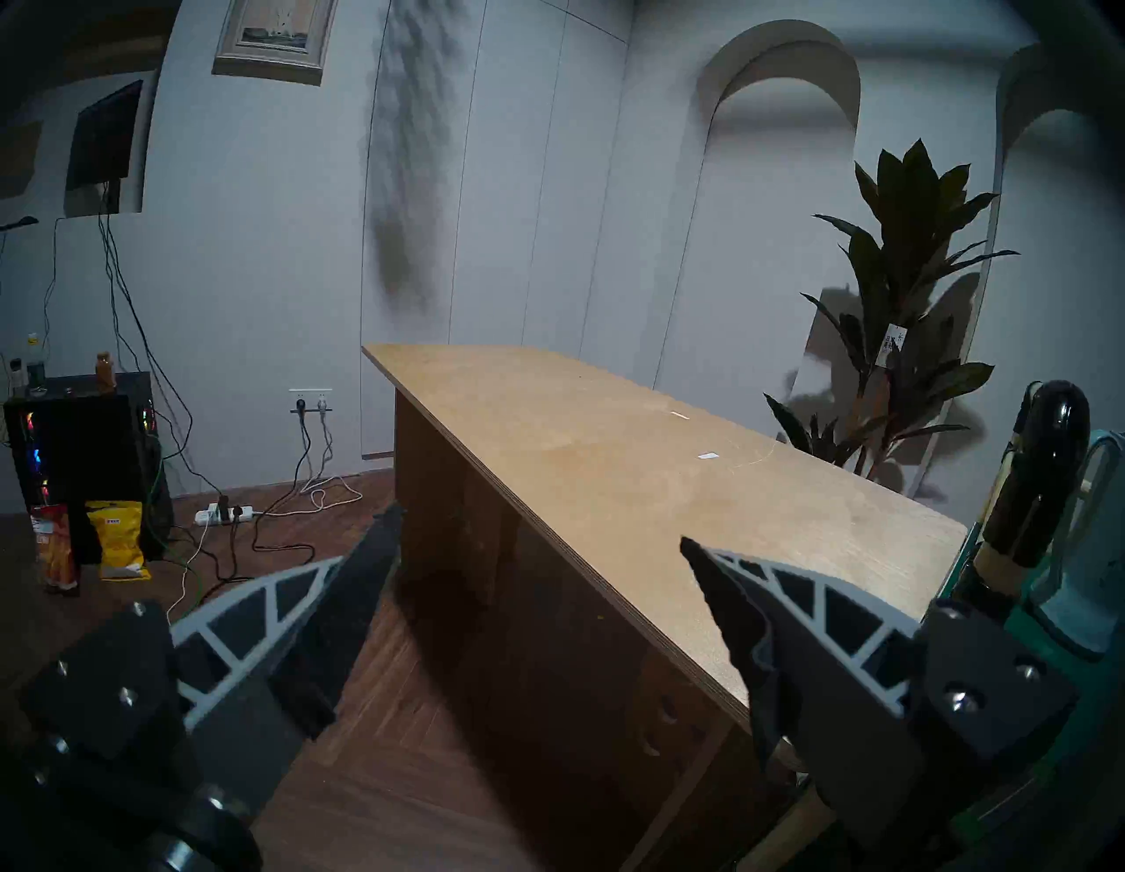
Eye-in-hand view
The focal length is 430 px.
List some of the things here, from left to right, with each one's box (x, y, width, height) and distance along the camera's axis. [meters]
- white wall socket: [288, 388, 45, 24], 1.761 m
- green potted plant: [766, 140, 252, 338], 1.112 m
- small white paper: [875, 323, 32, 45], 1.111 m

